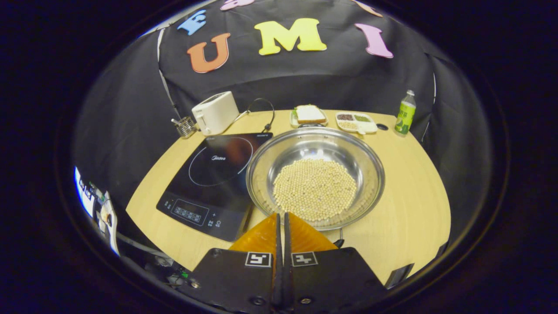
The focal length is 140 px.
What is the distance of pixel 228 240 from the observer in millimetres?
193

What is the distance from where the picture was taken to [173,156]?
0.52 meters

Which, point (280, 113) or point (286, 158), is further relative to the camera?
point (280, 113)

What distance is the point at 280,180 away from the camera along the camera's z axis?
0.33 metres

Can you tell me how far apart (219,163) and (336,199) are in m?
0.30

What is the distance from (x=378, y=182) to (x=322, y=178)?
129mm

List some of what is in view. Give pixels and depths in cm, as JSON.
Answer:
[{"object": "induction cooktop", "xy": [216, 175], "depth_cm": 31.7}]

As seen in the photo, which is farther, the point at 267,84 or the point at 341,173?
the point at 267,84

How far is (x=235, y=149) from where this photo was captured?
1.265 ft

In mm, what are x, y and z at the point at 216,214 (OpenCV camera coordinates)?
(-124, 119, 234)

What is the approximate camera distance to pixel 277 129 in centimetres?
55.2

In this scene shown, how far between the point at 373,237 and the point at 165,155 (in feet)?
2.85

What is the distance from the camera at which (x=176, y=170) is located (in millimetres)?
429

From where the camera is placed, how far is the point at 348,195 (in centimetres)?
26.7

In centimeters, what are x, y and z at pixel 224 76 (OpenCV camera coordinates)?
(-34.0, -58.1, 65.7)

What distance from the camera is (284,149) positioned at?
0.35 metres

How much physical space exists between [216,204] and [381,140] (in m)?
0.55

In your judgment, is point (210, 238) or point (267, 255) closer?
point (267, 255)
